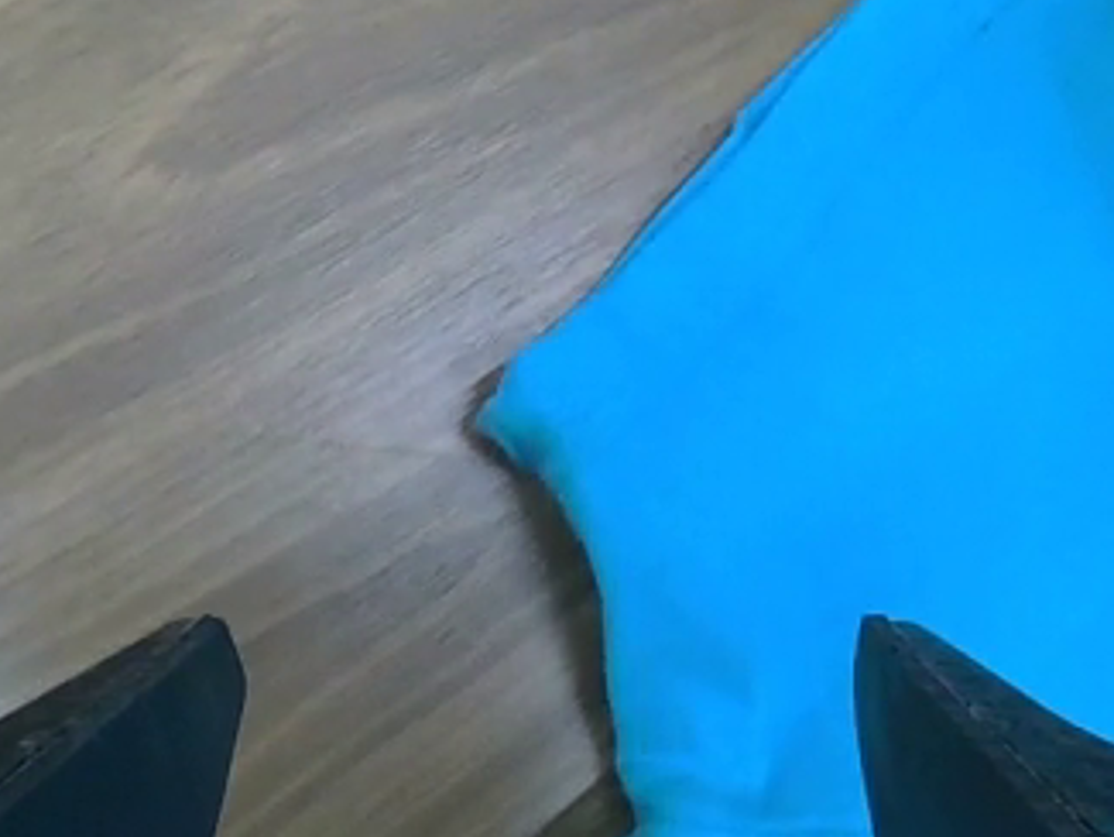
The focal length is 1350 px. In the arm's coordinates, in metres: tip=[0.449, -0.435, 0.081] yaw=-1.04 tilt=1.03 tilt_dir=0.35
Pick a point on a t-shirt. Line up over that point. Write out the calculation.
T-shirt: at (1023, 344)
Where the gripper would land: (458, 650)
Gap right in the picture ~ 0.096 m
Gap up in the picture ~ 0.050 m
Picture right, in the arm's axes = (cos(yaw), sin(yaw)) = (cos(-1.04), sin(-1.04)) = (0.506, -0.862)
Picture up, in the arm's axes = (-sin(yaw), cos(yaw)) = (0.862, 0.506)
Move = gap right * picture right + gap up * picture up = 0.096 * (0.506, -0.862) + 0.050 * (0.862, 0.506) = (0.092, -0.057) m
Goal = tip + move = (0.449, -0.435) + (0.092, -0.057) = (0.541, -0.492) m
Distance to move = sqrt(0.092**2 + (-0.057)**2) = 0.108 m
Lined up before moving (within 0.02 m)? 0.108 >= 0.02, so no
